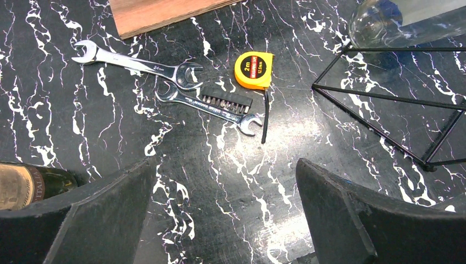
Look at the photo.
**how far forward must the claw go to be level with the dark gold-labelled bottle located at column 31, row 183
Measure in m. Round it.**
Approx. 0.04 m.

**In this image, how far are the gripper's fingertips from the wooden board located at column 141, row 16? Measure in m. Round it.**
That's about 0.36 m.

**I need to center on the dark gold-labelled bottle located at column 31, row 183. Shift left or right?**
Left, that's it.

